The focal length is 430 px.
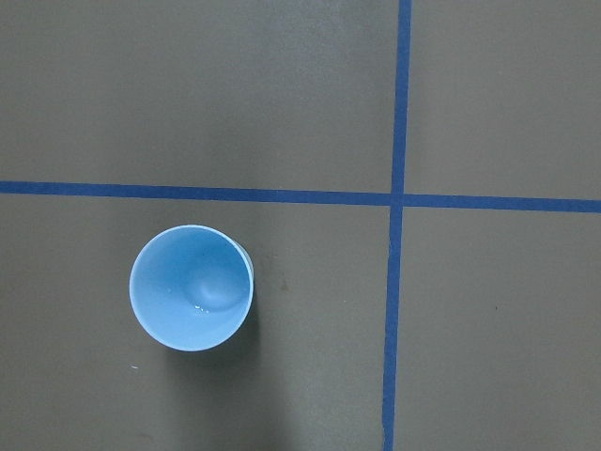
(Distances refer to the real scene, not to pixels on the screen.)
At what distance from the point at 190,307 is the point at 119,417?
0.115 meters

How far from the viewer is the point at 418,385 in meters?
0.349

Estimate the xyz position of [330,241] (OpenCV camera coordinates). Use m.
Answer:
(0.024, 0.014, 0.347)

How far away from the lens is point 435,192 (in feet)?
1.132

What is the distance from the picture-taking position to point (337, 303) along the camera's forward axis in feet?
1.142

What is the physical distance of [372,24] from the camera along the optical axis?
0.343 m

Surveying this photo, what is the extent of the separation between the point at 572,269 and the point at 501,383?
108 mm

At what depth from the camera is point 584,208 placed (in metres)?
0.344

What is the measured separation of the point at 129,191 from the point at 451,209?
0.848 ft

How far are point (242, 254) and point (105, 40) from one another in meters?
0.218

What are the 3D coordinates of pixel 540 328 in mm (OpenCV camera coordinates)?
(192, 84, 346)

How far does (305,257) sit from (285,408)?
123 millimetres

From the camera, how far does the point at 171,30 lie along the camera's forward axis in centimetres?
34.6

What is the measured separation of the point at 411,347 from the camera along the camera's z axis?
34.8 centimetres

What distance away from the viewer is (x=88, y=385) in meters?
0.352

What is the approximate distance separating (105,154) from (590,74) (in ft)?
1.282

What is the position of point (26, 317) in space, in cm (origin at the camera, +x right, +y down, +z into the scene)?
(-22.3, 7.6, 35.2)

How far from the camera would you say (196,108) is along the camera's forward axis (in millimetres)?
347
